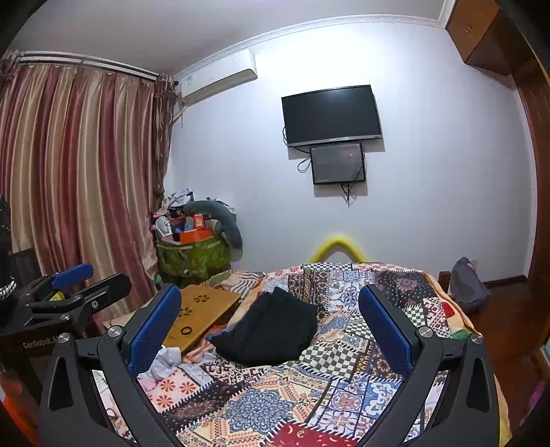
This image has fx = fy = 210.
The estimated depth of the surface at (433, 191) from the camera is 1.25 metres.
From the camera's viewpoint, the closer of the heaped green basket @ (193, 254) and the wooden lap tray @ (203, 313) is the wooden lap tray.
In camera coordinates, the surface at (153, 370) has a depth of 0.48 metres.
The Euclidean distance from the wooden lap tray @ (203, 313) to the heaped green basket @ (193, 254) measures 0.89 metres.
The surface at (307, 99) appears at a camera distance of 1.43 metres.
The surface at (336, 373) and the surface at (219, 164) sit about 1.90 metres from each other.
